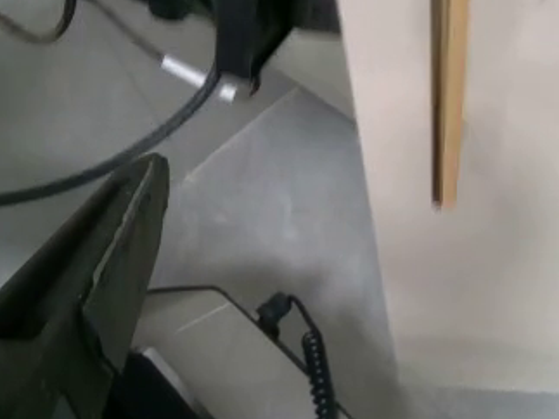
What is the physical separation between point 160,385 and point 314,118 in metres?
0.564

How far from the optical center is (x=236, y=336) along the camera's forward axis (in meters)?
0.613

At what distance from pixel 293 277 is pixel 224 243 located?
133 millimetres

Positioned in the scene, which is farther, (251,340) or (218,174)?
(218,174)

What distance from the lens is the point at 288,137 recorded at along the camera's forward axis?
99.7cm

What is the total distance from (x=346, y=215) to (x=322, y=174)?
8.9cm

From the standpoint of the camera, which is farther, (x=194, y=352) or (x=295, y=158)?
(x=295, y=158)

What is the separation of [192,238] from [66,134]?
250 mm

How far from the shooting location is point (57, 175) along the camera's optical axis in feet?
2.811

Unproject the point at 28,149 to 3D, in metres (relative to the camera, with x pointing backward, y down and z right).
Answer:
(-0.797, -0.081, -0.332)

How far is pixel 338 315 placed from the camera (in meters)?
0.822

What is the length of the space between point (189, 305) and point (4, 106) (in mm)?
350

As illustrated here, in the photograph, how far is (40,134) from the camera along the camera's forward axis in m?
0.795

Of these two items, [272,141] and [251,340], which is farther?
[272,141]

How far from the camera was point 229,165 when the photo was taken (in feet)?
3.274

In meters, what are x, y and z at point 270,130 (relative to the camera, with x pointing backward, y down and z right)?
(-1.012, -0.141, -0.013)

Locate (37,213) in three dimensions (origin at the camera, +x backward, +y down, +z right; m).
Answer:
(-0.874, 0.005, -0.350)

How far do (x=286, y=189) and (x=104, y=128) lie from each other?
293 millimetres

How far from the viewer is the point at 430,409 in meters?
0.728

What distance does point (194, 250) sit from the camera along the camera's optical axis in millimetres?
934

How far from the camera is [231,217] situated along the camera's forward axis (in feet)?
3.109
